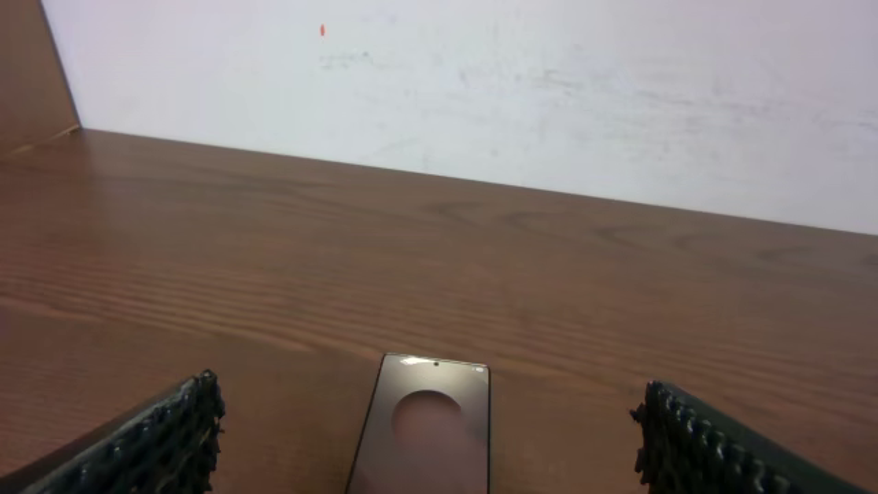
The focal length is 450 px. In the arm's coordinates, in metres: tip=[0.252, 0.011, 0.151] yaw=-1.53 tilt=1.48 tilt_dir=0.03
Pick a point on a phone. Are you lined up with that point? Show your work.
Phone: at (425, 437)
Where the gripper would land if lowered vertically: below the image
Offset right in the image ~ 0.010 m
Offset up in the image ~ 0.110 m
Image right, in the arm's axes = (cos(yaw), sin(yaw)) = (cos(-1.53), sin(-1.53)) = (0.041, -0.999)
Image up, in the arm's axes = (-sin(yaw), cos(yaw)) = (0.999, 0.041)
Move = offset right * image right + offset up * image up = 0.010 * (0.041, -0.999) + 0.110 * (0.999, 0.041) = (0.110, -0.005) m
Goal = tip + move = (0.252, 0.011) + (0.110, -0.005) = (0.362, 0.006) m
Distance to move = sqrt(0.110**2 + (-0.005)**2) = 0.110 m
Lined up (within 0.02 m)? 0.110 >= 0.02, so no
